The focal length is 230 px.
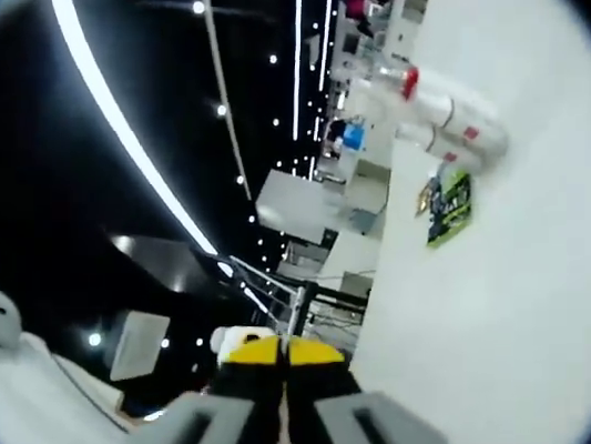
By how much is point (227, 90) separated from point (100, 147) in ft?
6.84

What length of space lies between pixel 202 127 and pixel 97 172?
5.383 ft

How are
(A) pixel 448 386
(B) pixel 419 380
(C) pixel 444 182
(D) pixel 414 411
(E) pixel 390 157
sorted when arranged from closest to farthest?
(A) pixel 448 386 < (D) pixel 414 411 < (B) pixel 419 380 < (C) pixel 444 182 < (E) pixel 390 157

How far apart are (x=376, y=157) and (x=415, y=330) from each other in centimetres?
285.6

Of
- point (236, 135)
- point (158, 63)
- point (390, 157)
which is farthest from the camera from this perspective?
point (236, 135)

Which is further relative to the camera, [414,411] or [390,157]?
[390,157]

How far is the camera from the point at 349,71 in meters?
4.75

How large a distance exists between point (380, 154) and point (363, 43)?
3308 millimetres

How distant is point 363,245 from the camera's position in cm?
209.5

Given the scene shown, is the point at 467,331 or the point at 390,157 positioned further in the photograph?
the point at 390,157

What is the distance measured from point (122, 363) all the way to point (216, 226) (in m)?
2.86

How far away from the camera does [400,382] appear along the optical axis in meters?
0.23

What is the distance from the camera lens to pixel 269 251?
6002mm

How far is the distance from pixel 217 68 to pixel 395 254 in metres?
3.02

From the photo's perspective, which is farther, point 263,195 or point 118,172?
point 263,195

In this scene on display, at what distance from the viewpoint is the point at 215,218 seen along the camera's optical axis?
13.045ft

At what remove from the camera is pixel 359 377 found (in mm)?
384

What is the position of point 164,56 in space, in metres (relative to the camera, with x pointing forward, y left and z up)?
(1.749, 1.387, 1.852)

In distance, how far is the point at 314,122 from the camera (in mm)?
5761

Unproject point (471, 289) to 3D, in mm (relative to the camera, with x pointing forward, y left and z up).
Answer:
(181, -184, -66)

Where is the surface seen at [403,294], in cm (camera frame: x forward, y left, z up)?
(36.6, -19.2, -12.6)

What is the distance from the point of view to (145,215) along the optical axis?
2.40 meters

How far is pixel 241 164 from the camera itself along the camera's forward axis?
397.4 cm
